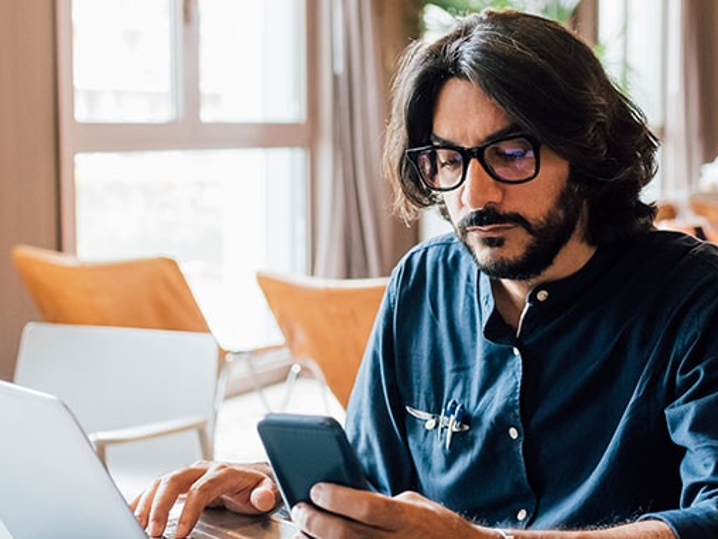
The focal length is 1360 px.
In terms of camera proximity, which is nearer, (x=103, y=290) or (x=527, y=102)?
(x=527, y=102)

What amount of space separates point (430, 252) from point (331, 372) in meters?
2.11

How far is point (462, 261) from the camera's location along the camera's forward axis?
172cm

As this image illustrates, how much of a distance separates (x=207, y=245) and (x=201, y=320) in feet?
7.90

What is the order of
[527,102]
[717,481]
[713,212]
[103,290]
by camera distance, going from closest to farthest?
1. [717,481]
2. [527,102]
3. [103,290]
4. [713,212]

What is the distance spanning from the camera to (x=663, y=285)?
4.83 feet

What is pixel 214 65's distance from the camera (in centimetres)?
585

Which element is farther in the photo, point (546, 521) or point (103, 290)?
point (103, 290)

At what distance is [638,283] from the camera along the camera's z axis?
4.94 ft

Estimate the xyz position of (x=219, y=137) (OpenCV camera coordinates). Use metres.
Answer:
(-0.58, -0.55, 5.77)

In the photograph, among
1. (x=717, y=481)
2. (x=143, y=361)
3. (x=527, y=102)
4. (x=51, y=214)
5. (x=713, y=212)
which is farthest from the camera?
(x=713, y=212)

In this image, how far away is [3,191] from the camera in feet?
14.1

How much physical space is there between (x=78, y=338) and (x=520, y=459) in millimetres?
1645

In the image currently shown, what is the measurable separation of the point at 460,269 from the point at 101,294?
6.48 ft

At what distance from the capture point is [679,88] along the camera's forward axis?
10595 millimetres

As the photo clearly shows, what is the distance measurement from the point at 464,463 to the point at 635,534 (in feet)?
1.25

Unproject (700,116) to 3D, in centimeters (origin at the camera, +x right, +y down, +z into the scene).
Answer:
(273, -122, 1081)

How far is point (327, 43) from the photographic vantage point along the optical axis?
621 centimetres

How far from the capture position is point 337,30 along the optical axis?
20.1ft

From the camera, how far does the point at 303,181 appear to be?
629 cm

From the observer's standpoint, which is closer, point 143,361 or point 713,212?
point 143,361

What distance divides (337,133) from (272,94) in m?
0.36

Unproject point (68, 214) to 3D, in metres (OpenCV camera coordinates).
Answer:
(-0.97, -0.18, 4.62)
